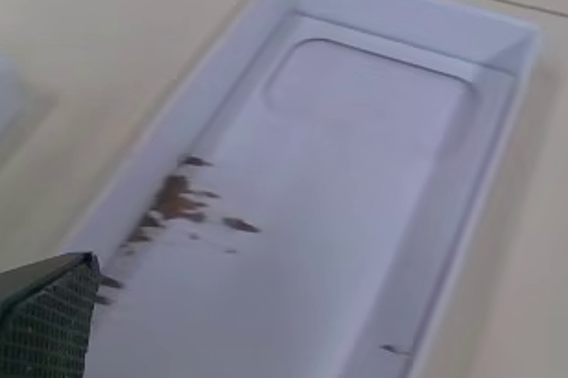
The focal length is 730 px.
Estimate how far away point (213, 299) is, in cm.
21.0
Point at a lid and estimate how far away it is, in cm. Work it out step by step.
Position in the image: (314, 246)
Opposite edges: (126, 165), (446, 294)
Size in the image = sqrt((446 - 126)**2 + (294 - 165)**2) = 345 px
Physical size ~ 10.4 cm
Distance = focal length * physical size / size in the image = 730 * 10.4 / 345 = 22.0 cm
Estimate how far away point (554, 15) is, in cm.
27.8
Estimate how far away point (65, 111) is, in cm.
25.3
